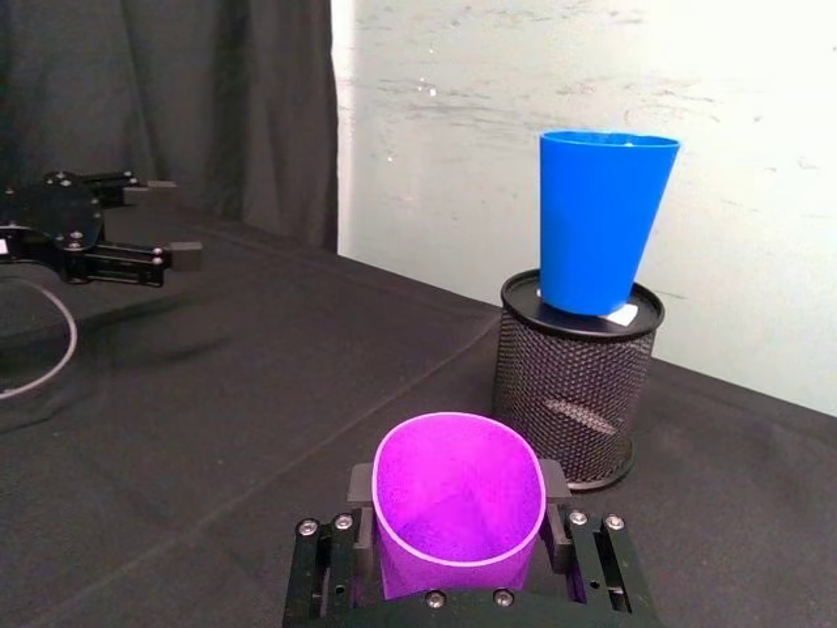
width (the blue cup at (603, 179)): 4.9 cm
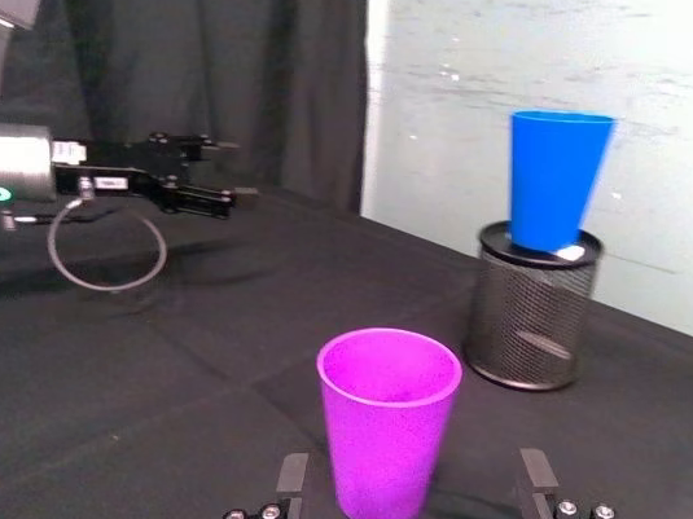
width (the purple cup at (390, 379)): 5.2 cm
